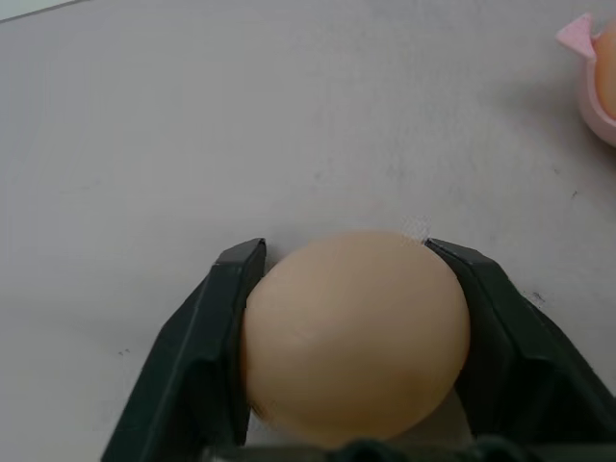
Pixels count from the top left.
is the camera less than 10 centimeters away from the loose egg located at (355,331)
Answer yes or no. Yes.
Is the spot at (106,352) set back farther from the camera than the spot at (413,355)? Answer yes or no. Yes.
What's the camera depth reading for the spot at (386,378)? The range from the camera to the spot at (386,378) is 6.2 centimeters.
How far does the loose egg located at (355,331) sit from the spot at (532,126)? The Euclidean distance from the spot at (532,126) to the loose egg located at (355,331) measures 9.6 centimeters.
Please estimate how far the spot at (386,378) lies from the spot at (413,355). The actual distance between the spot at (386,378) and the spot at (413,355) is close to 0.6 centimeters.
